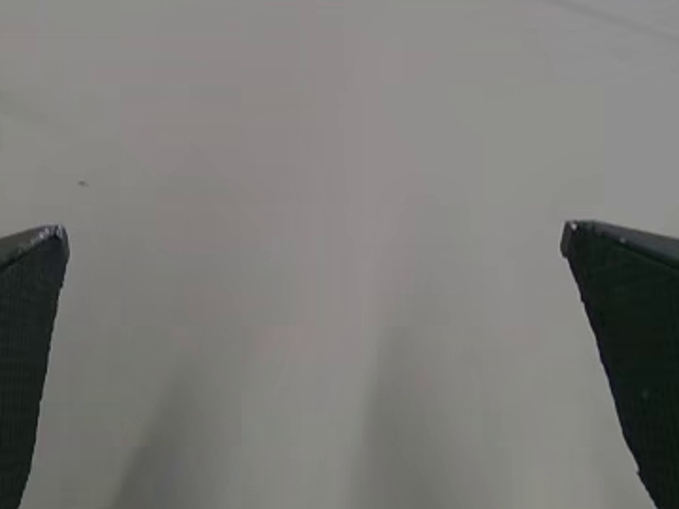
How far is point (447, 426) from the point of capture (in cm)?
15.5

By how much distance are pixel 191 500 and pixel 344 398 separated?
3.7 cm

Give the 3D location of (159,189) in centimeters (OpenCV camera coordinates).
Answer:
(-4.3, -1.5, 17.4)

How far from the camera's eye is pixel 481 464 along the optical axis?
15.2 cm

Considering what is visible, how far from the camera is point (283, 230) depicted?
0.580 feet

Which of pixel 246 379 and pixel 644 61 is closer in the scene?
pixel 246 379

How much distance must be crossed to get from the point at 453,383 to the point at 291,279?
4.0 cm

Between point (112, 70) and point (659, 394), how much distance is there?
0.159 m

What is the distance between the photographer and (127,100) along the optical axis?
0.619 ft

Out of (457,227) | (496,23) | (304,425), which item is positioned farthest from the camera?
(496,23)

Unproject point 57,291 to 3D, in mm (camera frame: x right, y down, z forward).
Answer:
(-39, 5, 100)

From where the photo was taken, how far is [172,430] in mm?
136

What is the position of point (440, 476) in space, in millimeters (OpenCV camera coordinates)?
(18, 41, 148)

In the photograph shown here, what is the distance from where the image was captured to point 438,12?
26.4 centimetres

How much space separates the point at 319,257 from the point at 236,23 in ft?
0.311

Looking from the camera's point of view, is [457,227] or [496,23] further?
[496,23]

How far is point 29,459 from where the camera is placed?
8.5cm

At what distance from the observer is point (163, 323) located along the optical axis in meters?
0.150

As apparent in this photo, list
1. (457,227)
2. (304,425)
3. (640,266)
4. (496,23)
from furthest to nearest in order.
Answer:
(496,23)
(457,227)
(304,425)
(640,266)

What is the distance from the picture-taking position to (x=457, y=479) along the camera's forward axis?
5.87 inches

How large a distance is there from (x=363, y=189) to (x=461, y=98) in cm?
5.8

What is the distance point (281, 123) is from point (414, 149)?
0.038 meters

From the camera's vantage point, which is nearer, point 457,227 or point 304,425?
point 304,425
